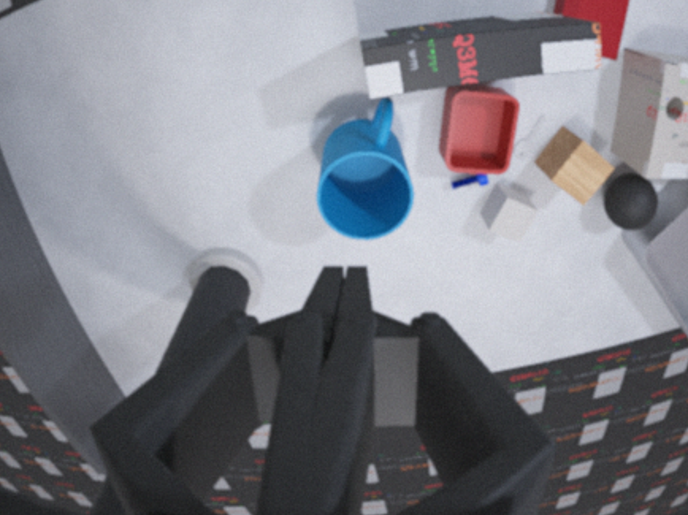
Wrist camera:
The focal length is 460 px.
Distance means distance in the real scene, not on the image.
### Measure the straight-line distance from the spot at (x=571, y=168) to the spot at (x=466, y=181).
11 cm

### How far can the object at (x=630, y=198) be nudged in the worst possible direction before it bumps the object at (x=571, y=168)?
3 cm

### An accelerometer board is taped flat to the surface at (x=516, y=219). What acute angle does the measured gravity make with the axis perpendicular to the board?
0°

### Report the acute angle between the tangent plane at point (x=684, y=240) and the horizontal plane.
0°

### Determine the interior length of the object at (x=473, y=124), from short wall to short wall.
7 cm

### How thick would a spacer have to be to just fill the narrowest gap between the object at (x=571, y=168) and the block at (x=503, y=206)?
3 cm

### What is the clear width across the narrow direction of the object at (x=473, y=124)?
6 cm

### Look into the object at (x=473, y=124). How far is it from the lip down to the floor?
3 cm

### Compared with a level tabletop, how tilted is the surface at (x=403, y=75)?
0°

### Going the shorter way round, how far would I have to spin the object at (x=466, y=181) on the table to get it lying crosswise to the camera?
19°

